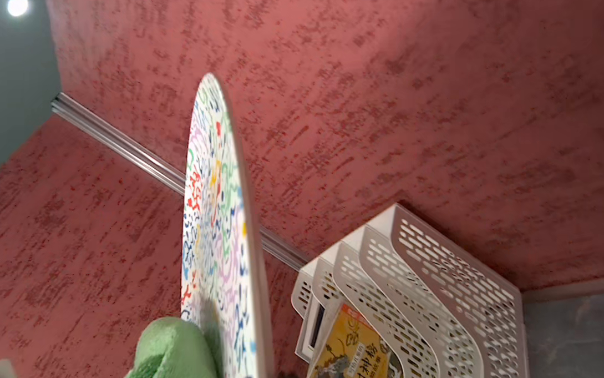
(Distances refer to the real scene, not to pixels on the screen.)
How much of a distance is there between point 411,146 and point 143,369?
0.47m

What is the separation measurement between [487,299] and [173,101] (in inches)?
24.55

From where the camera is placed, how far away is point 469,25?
398 millimetres

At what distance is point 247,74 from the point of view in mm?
552

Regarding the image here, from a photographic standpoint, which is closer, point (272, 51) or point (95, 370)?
point (272, 51)

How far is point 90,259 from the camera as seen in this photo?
2.429 ft

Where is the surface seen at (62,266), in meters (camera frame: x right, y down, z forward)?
(-0.486, 0.146, 0.713)

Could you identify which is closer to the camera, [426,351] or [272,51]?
[272,51]

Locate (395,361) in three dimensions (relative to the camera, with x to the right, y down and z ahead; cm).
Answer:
(17.1, 29.9, 72.0)

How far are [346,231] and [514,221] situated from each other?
0.984ft

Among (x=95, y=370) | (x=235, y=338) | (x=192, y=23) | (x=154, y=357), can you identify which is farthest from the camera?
(x=95, y=370)

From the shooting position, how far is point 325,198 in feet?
2.38

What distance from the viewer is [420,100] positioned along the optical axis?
48.6 centimetres

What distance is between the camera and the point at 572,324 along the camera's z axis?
23.30 inches

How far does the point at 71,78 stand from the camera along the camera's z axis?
0.74 m

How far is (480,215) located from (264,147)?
365 mm

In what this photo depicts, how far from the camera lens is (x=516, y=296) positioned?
67.9 cm

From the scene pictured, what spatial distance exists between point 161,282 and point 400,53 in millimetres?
640

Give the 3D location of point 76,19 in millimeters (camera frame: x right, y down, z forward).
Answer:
(-381, -267, 590)

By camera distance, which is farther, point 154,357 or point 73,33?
point 73,33

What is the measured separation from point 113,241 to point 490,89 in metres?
0.73

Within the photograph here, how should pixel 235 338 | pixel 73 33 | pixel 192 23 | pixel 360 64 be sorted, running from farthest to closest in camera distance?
1. pixel 73 33
2. pixel 192 23
3. pixel 360 64
4. pixel 235 338

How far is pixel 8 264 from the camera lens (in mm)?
670
